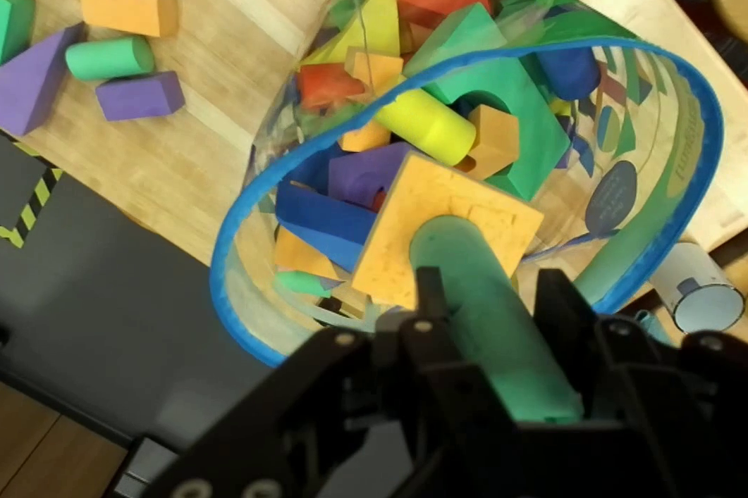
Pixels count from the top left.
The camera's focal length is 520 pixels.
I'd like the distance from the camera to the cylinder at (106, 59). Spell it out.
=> Fifty-two centimetres
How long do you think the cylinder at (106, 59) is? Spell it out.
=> Eight centimetres
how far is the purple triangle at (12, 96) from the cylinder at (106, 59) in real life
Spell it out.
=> Twelve centimetres
